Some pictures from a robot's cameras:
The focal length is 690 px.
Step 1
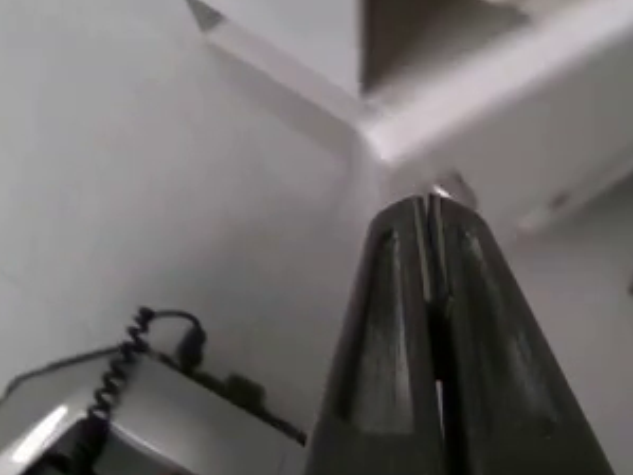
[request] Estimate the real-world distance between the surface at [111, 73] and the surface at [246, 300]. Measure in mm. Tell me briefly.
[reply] About 411 mm apart.
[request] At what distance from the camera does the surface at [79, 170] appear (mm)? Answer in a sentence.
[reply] I'd say 1085 mm.
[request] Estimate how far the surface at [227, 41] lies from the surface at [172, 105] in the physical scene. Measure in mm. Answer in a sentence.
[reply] I'd say 131 mm.
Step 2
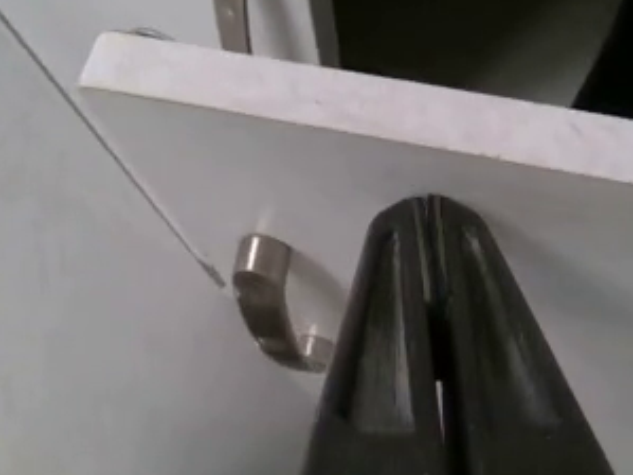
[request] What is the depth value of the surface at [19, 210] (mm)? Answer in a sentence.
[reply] It's about 1119 mm away.
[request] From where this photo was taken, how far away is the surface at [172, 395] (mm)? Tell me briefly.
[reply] 1011 mm.
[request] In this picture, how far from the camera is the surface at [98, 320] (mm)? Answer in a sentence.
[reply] Its depth is about 1050 mm.
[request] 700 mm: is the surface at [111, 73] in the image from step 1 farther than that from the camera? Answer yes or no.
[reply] Yes
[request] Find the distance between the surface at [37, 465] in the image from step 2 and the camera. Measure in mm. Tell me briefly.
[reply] Roughly 973 mm.
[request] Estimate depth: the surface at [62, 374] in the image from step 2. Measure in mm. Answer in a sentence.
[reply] It's 1021 mm away.
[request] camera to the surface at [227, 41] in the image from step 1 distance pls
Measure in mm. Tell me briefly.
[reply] 1093 mm.
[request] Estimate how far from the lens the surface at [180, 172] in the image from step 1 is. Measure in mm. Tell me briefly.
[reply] Close to 1092 mm.
